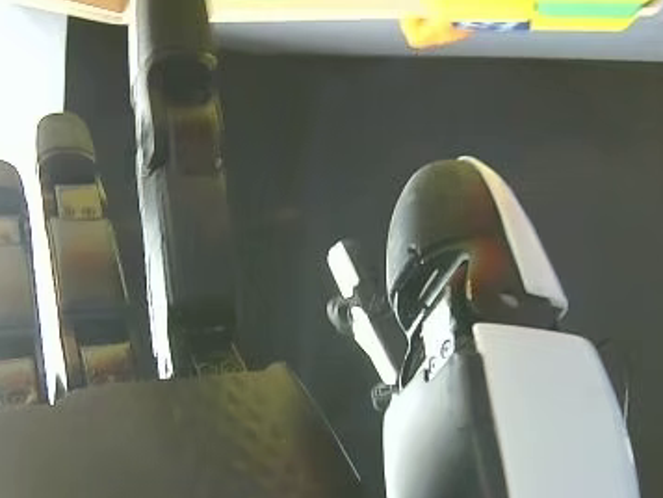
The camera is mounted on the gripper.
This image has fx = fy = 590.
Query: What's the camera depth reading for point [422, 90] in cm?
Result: 78.5
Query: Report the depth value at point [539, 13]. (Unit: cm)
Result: 20.8
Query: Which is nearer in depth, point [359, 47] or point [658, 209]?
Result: point [359, 47]
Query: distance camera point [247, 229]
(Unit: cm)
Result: 81.6
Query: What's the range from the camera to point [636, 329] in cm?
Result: 85.5
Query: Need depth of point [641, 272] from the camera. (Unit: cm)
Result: 84.0
